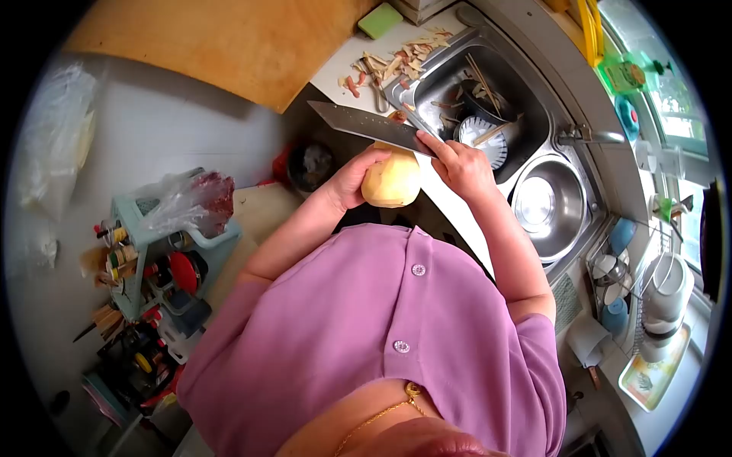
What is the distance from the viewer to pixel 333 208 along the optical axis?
0.355 metres

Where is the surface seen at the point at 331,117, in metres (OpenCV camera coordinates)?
(-0.036, -0.146, 0.244)

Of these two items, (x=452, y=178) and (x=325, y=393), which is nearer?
(x=325, y=393)

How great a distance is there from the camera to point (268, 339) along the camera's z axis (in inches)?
6.96

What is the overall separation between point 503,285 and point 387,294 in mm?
220

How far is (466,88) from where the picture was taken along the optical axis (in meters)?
0.553

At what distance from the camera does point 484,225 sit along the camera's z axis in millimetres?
328

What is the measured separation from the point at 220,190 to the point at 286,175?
1.956 ft

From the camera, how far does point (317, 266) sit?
0.819 ft

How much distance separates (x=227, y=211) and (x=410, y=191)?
508 millimetres

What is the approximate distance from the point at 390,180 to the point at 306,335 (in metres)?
0.218

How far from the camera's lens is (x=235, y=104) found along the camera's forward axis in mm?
518

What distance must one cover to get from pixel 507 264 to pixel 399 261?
0.632ft

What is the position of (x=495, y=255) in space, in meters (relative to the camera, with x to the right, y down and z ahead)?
(0.213, 0.022, 0.331)

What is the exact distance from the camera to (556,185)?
0.560 meters

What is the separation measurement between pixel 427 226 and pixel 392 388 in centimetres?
113.4

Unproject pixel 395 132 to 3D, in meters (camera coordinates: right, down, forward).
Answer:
(0.044, -0.146, 0.286)

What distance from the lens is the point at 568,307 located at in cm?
57.0

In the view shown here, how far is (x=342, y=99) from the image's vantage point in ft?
1.607
